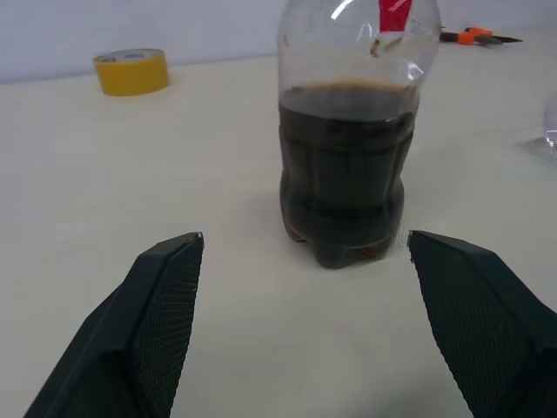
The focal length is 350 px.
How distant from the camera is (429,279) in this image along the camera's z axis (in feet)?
0.30

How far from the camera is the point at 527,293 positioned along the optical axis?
0.215 feet

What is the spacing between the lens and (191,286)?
9.3 cm

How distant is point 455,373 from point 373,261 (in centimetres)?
11.4

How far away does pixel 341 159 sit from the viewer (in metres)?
0.15

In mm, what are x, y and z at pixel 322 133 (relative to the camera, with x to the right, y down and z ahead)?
(19, -32, 145)

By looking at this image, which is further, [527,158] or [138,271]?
[527,158]

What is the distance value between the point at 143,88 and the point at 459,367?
19.52 inches

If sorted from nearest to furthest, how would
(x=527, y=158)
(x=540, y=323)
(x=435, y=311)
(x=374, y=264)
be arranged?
(x=540, y=323) → (x=435, y=311) → (x=374, y=264) → (x=527, y=158)

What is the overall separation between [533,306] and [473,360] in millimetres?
18

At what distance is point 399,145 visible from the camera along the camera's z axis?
15.2cm

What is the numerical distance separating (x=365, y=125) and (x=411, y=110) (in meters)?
0.03

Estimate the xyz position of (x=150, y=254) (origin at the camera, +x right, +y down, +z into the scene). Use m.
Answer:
(-0.029, 0.010, 0.078)

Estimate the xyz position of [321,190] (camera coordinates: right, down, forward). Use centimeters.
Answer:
(2.1, -0.9, 16.4)

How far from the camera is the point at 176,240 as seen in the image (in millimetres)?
91

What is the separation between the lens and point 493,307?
0.07m

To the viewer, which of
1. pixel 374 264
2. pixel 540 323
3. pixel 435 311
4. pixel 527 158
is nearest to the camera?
pixel 540 323

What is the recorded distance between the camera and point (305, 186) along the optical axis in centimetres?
16.9

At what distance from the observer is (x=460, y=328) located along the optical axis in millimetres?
76

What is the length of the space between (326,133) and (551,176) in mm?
215

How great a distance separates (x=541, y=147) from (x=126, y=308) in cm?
35.1

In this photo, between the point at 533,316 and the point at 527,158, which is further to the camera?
the point at 527,158

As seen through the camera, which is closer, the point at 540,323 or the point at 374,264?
the point at 540,323
